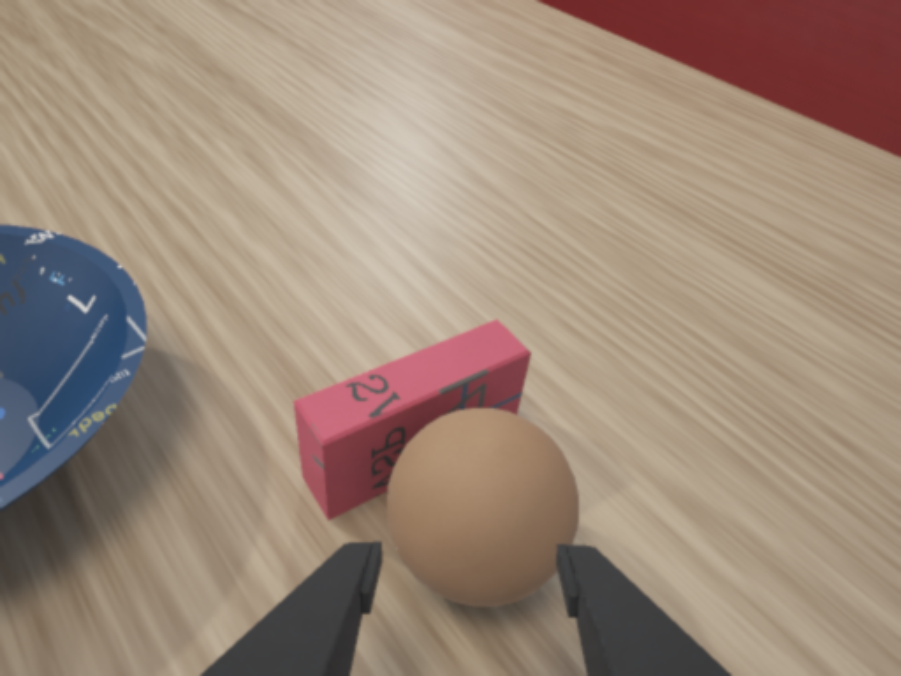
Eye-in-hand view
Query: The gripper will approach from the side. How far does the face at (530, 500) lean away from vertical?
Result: Approximately 54 degrees.
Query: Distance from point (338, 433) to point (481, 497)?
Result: Approximately 37 mm.
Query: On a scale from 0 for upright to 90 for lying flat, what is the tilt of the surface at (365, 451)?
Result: Approximately 0 degrees.
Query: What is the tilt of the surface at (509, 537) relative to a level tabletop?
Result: Approximately 50 degrees.
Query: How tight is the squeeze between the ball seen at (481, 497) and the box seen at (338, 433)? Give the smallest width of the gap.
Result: Approximately 4 mm.
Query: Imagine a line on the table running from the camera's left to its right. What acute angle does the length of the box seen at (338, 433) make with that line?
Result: Approximately 34 degrees.
